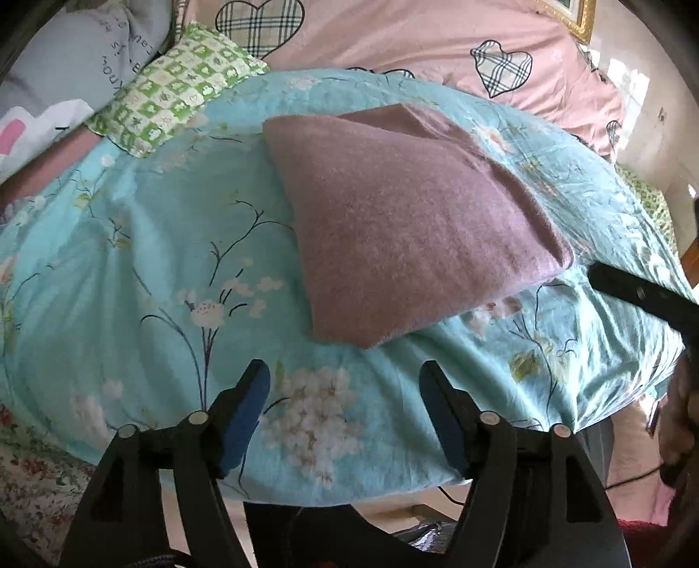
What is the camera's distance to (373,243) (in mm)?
156

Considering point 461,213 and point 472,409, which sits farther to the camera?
point 461,213

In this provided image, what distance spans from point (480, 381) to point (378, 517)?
2.796ft

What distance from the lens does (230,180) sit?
10.23 inches

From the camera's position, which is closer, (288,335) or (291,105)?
(288,335)

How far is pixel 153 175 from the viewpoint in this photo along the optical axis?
0.270 m

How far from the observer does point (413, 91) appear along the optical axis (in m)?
0.433

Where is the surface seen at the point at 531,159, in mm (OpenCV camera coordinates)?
(377, -269, 400)

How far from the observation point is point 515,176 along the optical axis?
0.208m

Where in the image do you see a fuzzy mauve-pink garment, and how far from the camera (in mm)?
(406, 218), 163 mm

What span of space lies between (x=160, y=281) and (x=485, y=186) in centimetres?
27.0

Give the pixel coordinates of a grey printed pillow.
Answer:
[74, 47]

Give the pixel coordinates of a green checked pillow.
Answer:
[174,88]

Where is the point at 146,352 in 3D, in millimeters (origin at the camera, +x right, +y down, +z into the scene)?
(-136, 41, 145)

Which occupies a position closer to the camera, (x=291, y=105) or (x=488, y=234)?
(x=488, y=234)

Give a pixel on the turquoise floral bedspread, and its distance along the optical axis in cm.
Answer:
[144,244], 18.6 cm

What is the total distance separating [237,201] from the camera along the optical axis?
23.8 cm

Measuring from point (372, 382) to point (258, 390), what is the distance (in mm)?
81

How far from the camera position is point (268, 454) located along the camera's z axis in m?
0.136

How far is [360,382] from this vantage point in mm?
157

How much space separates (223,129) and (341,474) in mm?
462
